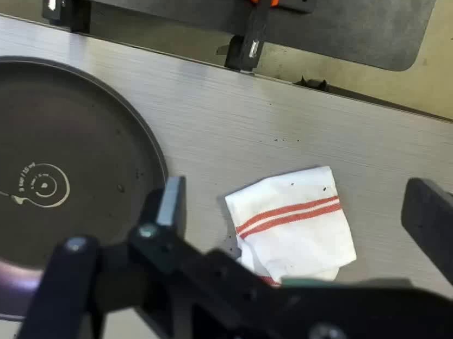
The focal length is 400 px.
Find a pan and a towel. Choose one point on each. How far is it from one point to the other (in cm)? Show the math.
Pan: at (17, 167), depth ≈ 48.2 cm
Towel: at (297, 227), depth ≈ 52.8 cm
Offset across the image ≈ 35.6 cm
Depth offset = 52.8 − 48.2 = 4.6 cm
Distance = √(offset across the image² + depth offset²) = √(35.6² + 4.6²) = 35.9 cm
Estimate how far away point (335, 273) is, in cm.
53.6
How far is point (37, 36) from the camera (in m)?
0.456
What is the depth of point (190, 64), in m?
0.482
